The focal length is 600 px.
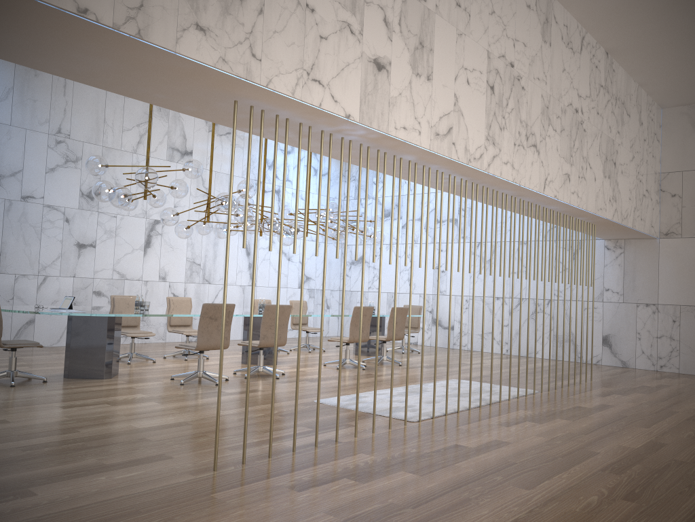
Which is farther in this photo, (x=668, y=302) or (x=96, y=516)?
(x=668, y=302)

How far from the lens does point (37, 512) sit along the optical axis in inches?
122

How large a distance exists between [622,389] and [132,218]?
9190mm

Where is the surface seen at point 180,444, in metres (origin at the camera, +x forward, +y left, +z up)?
(4.52, 1.26, -1.38)

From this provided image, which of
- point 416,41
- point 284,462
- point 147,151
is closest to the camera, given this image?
point 284,462

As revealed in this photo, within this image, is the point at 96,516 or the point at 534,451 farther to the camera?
the point at 534,451

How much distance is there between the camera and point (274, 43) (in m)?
3.95

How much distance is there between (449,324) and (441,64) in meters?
2.54

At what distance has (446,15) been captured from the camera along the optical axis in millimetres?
5588

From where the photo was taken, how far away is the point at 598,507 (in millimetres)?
3561

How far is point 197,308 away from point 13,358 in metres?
2.99

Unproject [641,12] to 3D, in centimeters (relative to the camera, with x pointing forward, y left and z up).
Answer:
(782, -381, 322)

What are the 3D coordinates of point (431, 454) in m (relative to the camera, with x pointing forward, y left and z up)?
(4.58, -0.64, -1.47)

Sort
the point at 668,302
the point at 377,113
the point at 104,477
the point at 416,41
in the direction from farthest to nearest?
the point at 668,302
the point at 416,41
the point at 377,113
the point at 104,477

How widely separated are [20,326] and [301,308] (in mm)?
7829

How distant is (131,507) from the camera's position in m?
3.22

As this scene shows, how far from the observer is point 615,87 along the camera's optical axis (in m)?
9.42

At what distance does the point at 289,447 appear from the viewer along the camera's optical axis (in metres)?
4.59

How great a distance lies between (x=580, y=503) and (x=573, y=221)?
6801mm

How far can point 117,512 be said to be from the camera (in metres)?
3.14

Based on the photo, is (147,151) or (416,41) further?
(147,151)

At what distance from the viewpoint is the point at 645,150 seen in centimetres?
1071

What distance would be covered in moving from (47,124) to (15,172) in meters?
1.05
